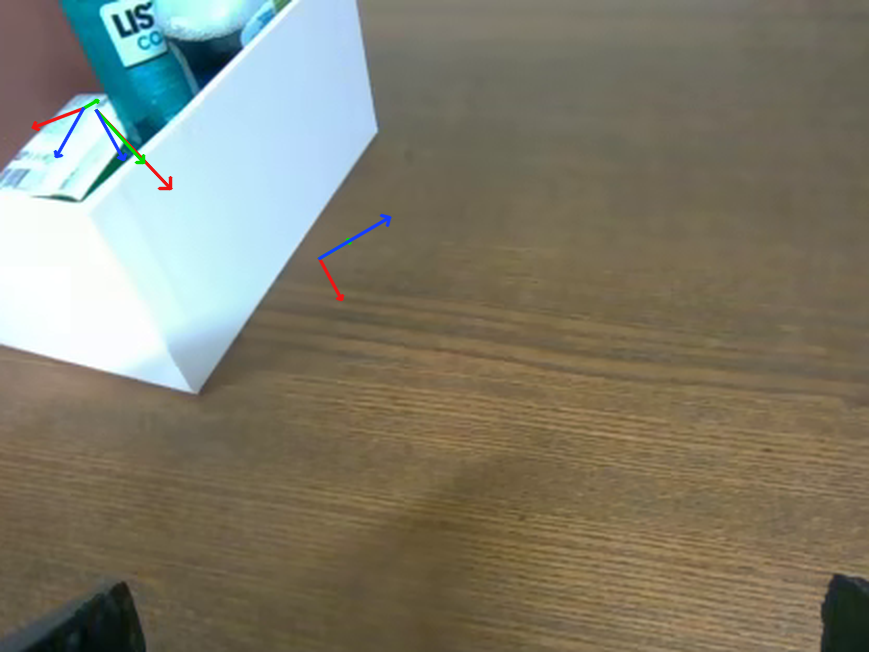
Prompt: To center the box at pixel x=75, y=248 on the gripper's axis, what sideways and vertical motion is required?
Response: Left by 5.0 inches; up by 0.7 inches

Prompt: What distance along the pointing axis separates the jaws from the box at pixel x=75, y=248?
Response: About 5.5 inches

